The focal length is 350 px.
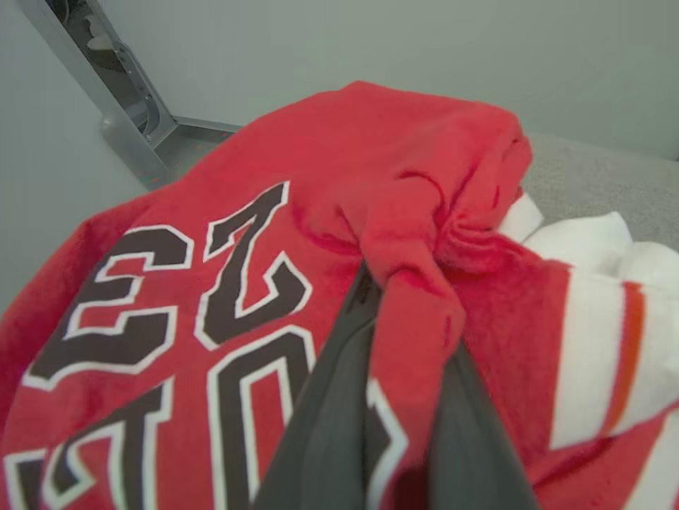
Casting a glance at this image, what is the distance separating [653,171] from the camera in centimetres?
19.6

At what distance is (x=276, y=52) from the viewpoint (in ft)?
1.830

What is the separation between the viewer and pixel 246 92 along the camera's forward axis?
0.652m

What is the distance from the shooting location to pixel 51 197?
18.44 inches

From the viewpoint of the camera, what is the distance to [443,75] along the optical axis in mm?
479

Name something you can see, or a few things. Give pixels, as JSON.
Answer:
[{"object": "garment", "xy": [228, 270]}]

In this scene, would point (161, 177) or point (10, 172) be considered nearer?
point (10, 172)

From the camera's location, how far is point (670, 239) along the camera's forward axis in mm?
160

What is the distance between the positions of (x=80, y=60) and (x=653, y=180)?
0.618m

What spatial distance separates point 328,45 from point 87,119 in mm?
344

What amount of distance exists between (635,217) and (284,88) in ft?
1.907

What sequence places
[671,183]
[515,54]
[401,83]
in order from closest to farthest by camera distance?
[671,183] < [515,54] < [401,83]

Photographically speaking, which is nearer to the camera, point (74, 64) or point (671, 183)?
point (671, 183)

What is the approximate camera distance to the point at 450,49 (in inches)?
17.55

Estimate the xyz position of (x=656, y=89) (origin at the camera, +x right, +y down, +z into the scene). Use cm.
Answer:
(40.3, -21.1, 37.5)

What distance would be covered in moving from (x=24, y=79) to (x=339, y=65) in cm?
38.7

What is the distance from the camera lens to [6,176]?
1.373 ft

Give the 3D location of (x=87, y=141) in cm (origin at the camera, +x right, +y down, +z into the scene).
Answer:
(-33.3, -15.1, 48.6)
